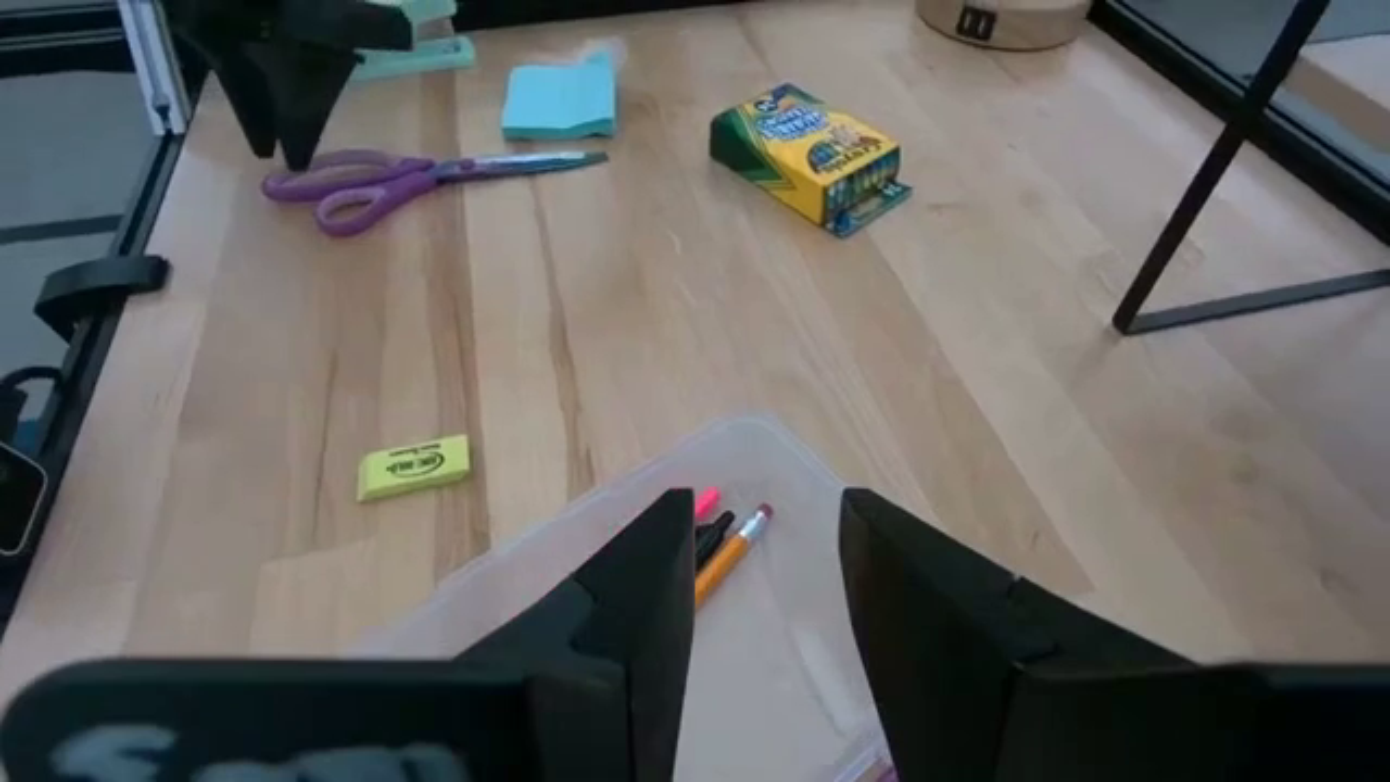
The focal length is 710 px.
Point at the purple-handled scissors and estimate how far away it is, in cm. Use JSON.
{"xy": [359, 183], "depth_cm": 42.9}
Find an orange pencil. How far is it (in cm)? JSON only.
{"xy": [735, 546], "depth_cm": 28.6}
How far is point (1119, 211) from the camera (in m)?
0.434
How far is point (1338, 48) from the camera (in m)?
0.264
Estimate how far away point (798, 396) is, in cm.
34.3
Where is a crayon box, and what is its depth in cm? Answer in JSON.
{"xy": [793, 144], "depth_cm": 42.4}
